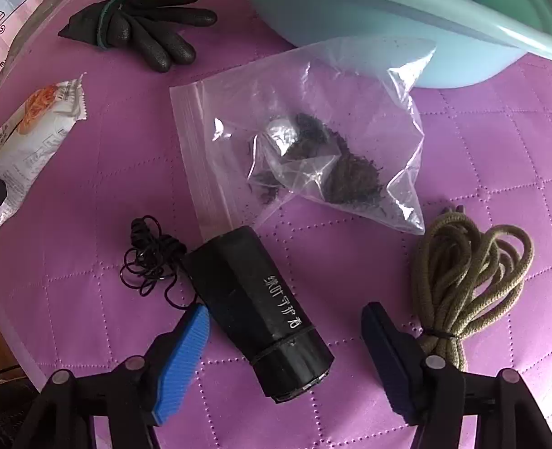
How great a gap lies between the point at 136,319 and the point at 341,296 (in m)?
0.11

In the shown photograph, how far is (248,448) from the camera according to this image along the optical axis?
0.12 meters

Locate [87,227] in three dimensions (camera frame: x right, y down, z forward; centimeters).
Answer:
(-12.4, 0.1, 15.3)

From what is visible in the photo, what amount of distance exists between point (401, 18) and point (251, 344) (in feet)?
0.48

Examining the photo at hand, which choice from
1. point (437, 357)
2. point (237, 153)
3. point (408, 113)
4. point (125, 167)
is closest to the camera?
point (437, 357)

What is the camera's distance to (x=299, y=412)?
119 millimetres

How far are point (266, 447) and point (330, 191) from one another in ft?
0.46

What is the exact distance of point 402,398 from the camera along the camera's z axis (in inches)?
2.54

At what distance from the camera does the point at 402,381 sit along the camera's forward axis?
0.218 ft

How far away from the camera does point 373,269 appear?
0.13 meters

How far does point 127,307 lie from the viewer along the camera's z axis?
0.14 meters

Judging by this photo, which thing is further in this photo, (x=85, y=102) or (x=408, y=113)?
(x=85, y=102)

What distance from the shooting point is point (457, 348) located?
92 mm

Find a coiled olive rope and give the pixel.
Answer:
(469, 278)

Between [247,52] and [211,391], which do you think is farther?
[247,52]

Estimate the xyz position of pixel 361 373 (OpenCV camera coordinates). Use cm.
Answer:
(4.2, 7.4, 11.9)

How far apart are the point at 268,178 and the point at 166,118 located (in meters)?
0.09

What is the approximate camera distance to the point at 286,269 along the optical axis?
136 millimetres

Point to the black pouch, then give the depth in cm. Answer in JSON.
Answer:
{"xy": [261, 314], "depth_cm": 11.0}
